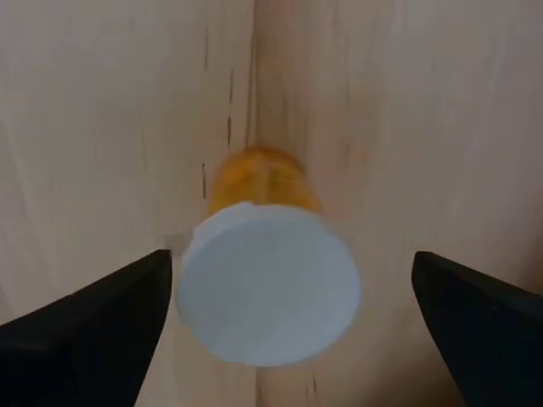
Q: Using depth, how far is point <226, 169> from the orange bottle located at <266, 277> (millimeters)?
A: 65 mm
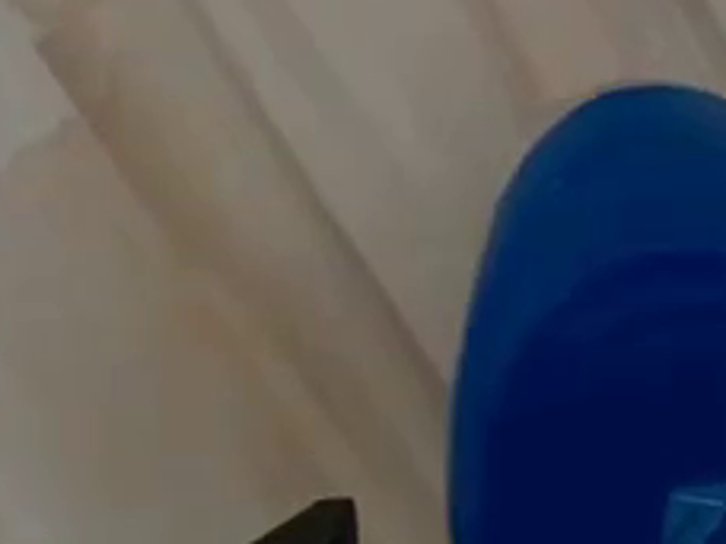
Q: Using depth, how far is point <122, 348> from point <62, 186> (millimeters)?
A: 28 mm
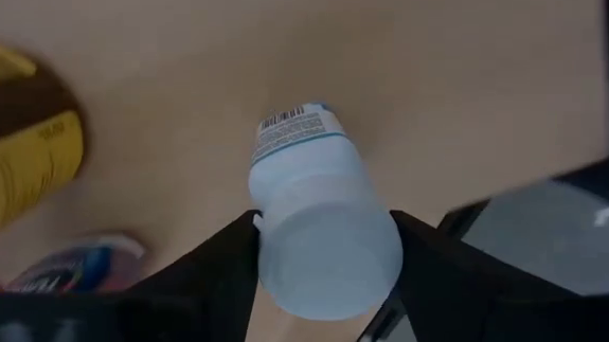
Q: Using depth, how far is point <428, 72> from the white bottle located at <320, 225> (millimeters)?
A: 102 mm
